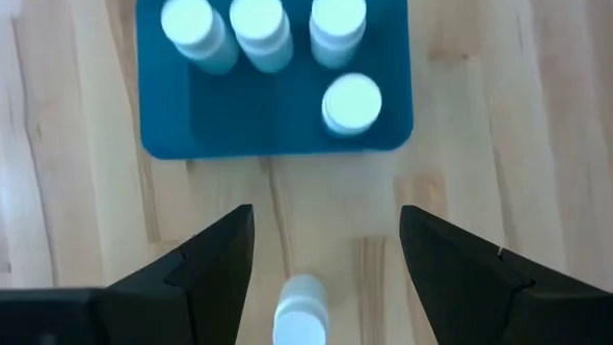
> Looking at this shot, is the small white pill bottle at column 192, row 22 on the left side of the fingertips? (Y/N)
Y
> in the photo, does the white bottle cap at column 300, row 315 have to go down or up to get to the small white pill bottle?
up
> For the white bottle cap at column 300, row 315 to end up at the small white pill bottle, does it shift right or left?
left
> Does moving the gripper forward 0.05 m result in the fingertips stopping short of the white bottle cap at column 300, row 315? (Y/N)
Y
